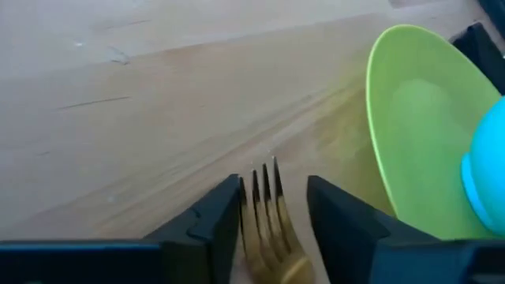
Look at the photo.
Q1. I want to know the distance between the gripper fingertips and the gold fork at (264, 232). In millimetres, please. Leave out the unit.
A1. 19

